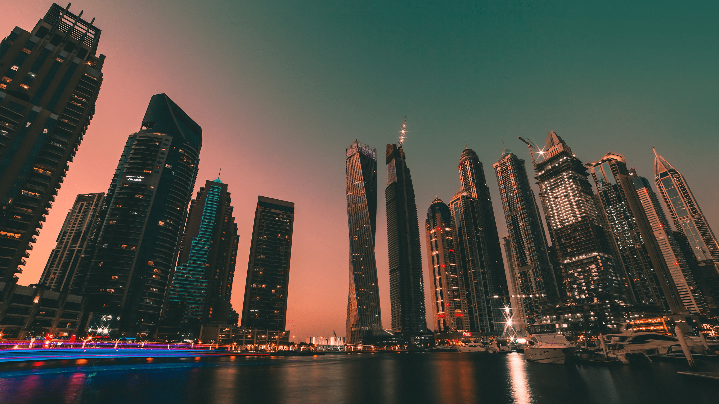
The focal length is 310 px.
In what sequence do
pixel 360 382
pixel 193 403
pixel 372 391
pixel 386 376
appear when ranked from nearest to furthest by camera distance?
pixel 193 403, pixel 372 391, pixel 360 382, pixel 386 376

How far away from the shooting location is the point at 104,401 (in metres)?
35.9

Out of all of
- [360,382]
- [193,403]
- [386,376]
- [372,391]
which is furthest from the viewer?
[386,376]

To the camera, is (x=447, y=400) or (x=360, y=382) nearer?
(x=447, y=400)

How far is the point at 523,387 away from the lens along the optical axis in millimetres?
50531

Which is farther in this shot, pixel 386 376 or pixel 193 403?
pixel 386 376

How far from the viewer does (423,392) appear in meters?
47.6

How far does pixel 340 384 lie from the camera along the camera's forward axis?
56844 millimetres

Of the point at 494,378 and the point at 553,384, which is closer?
the point at 553,384

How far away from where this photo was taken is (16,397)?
36.0 m

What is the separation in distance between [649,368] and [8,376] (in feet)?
422

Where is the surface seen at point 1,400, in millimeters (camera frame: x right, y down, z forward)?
(-39908, 22206, 34312)

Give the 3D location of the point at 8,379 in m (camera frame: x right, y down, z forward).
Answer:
(-57.05, 28.81, 49.97)

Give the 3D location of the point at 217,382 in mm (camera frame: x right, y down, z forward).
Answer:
(-26479, 33600, 57312)

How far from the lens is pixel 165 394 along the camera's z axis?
4231 cm

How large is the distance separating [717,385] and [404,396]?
47.5 m

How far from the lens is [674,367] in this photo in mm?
70000

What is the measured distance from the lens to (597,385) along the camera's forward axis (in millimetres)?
49188

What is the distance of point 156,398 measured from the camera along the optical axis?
1540 inches

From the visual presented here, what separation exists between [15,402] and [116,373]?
36849 millimetres

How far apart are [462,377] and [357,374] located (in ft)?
81.6

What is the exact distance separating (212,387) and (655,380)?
75026 millimetres

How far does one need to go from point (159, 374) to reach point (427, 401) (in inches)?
2382
